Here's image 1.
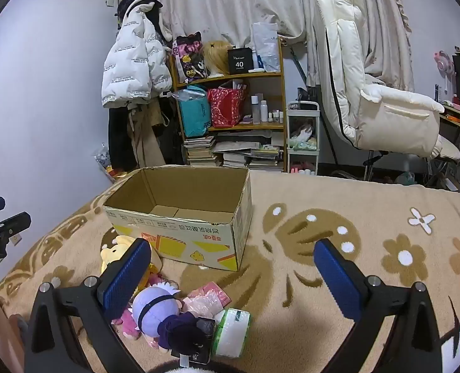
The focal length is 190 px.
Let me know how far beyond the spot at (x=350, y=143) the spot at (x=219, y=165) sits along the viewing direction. 661 mm behind.
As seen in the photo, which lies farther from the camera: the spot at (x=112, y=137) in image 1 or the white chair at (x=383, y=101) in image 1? The spot at (x=112, y=137) in image 1, it's more distant.
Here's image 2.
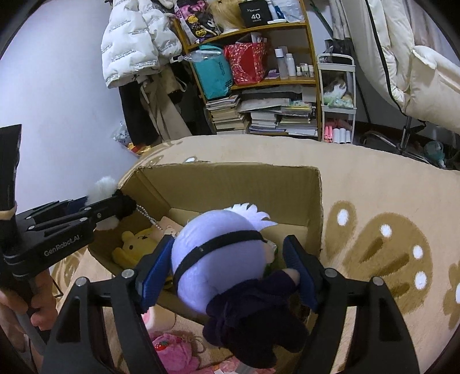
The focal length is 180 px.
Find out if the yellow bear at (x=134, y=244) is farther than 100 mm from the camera Yes.
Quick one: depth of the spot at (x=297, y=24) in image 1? Estimated at 831 mm.
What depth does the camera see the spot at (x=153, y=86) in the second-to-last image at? 990 mm from the camera.
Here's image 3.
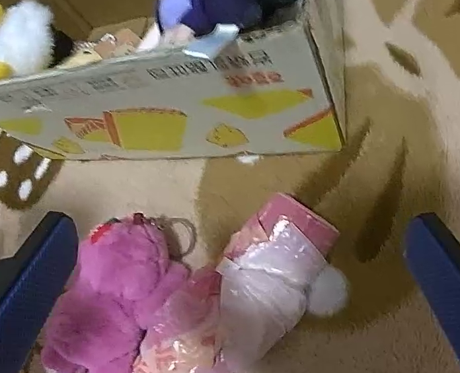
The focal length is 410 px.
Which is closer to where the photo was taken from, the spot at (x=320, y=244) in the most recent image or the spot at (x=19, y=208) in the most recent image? It looks like the spot at (x=320, y=244) in the most recent image is nearer.
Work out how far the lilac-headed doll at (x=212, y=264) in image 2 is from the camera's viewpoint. The camera is 79 mm from the lilac-headed doll at (x=212, y=264) in image 2.
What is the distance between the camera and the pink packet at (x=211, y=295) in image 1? The camera is 232 mm from the pink packet at (x=211, y=295) in image 1.
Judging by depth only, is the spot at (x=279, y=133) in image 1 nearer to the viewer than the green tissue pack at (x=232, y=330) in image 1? No.
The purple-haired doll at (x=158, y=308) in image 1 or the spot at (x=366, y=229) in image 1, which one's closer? The purple-haired doll at (x=158, y=308) in image 1.
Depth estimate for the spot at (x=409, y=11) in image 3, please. It's about 246 mm away.
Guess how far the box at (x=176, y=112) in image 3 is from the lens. I'd say 210 mm.
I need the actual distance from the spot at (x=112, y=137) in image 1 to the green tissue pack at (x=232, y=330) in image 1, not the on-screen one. Around 1299 mm.
